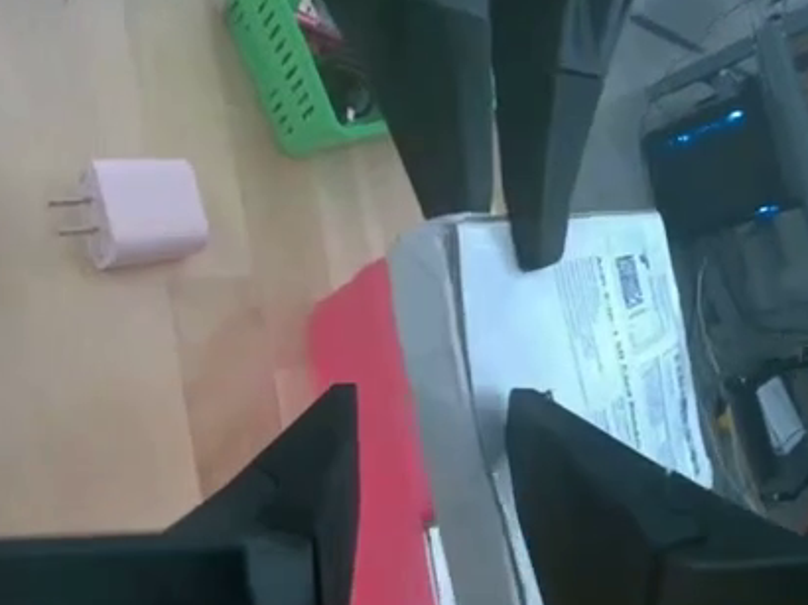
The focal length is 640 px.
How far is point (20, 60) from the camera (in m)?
0.27
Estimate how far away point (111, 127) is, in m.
0.29
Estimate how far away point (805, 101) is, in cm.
262.2
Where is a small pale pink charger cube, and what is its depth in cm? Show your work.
Location: (146, 227)
Edges: (121, 160), (136, 262)
Apparent size = √((136 − 121)² + (262 − 160)²) = 103 px
Physical size ≈ 4.1 cm
Distance from the camera = focal length × physical size ÷ apparent size = 640 × 4.1 ÷ 103 = 25.5 cm
